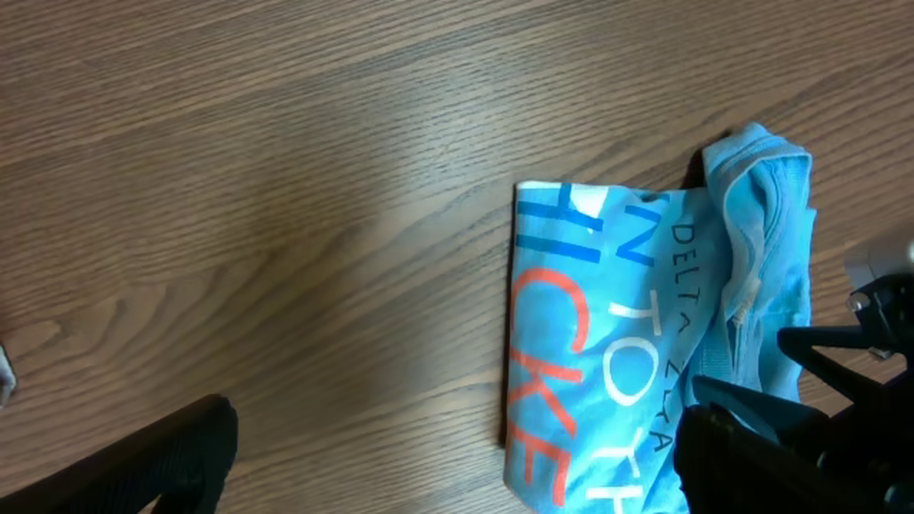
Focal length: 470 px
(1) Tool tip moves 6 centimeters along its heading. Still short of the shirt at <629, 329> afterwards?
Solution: yes
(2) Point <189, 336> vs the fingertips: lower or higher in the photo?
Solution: Point <189, 336> is higher in the photo.
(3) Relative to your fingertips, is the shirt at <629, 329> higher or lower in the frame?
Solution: In the frame, the shirt at <629, 329> appears higher than the fingertips.
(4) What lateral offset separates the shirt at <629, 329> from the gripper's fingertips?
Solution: Lining my fingers up with the shirt at <629, 329> takes a sideways move of 98 millimeters to the right.
